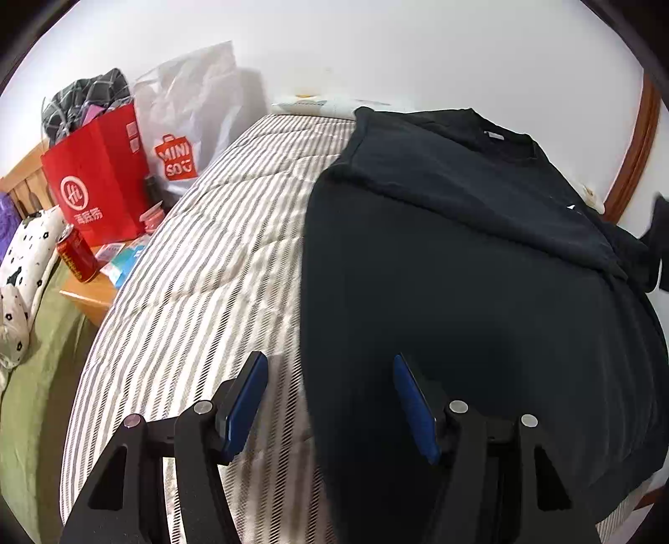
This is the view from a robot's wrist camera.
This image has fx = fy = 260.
Point (320, 302) has a depth from the camera of 14.7cm.
The distance from the camera to point (394, 226) comes out to 19.0cm.
Of point (445, 396) and point (387, 294), the one nearer the lens is point (445, 396).
